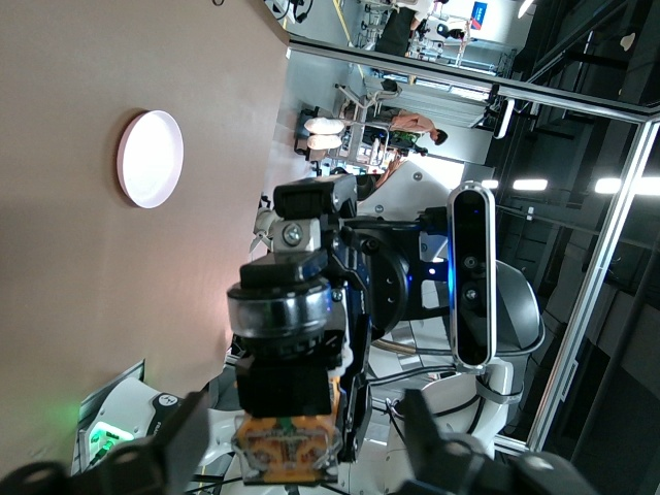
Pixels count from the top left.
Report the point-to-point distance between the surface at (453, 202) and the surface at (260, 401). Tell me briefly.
Approximately 16.0cm.
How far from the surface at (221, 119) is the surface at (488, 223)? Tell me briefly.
~84.1cm
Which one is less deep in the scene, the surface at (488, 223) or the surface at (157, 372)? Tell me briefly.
The nearer one is the surface at (488, 223).
